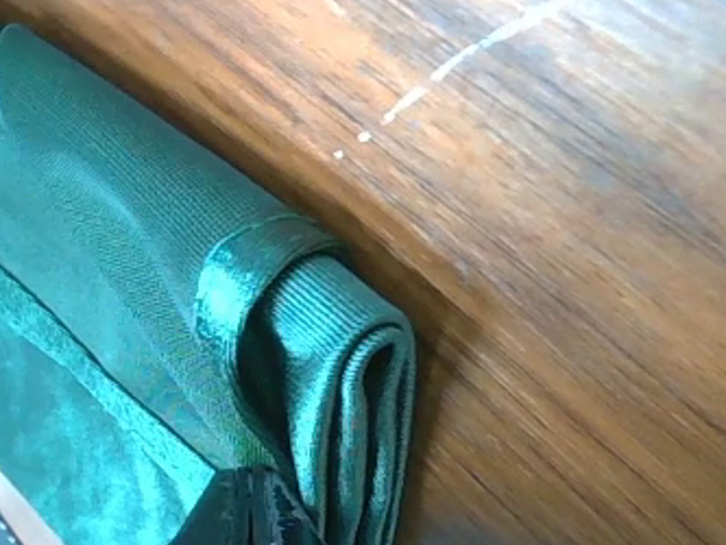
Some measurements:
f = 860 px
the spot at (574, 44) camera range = 8cm
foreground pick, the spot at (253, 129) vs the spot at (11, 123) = The spot at (253, 129)
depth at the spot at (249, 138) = 12cm
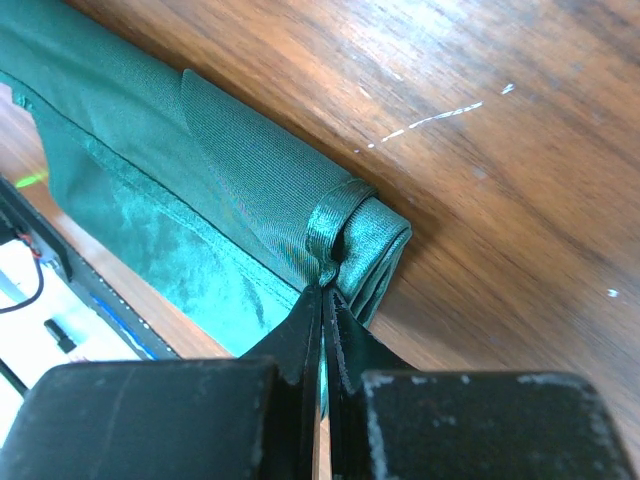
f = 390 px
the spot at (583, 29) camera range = 7cm
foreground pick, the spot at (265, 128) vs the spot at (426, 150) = The spot at (426, 150)
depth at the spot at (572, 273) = 9cm
